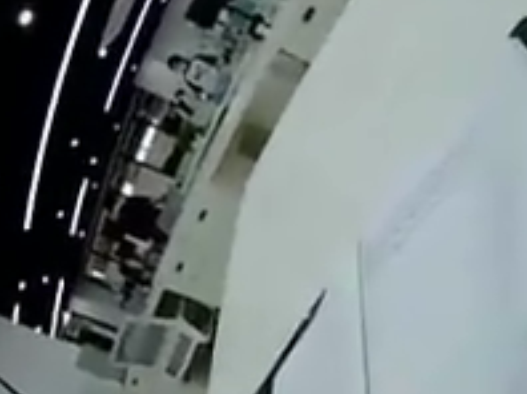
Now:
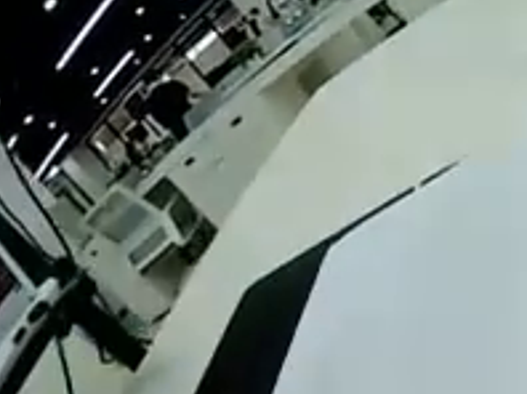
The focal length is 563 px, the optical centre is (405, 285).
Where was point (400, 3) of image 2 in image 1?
[294, 48]
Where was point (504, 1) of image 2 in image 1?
[346, 68]
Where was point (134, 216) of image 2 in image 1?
[155, 335]
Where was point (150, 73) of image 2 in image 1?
[110, 192]
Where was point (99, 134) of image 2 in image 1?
[92, 264]
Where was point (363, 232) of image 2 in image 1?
[289, 366]
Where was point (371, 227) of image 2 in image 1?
[292, 361]
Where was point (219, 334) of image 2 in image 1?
out of view
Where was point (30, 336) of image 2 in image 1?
out of view
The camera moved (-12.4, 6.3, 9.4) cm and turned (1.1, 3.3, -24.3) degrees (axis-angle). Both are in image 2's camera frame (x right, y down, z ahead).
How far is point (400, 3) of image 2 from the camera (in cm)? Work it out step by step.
Match in image 1: (294, 48)
Lens distortion: too large to triangulate
Estimated depth ≈ 217.3 cm
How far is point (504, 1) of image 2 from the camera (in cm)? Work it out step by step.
Match in image 1: (346, 68)
Lens distortion: too large to triangulate
Estimated depth ≈ 66.4 cm
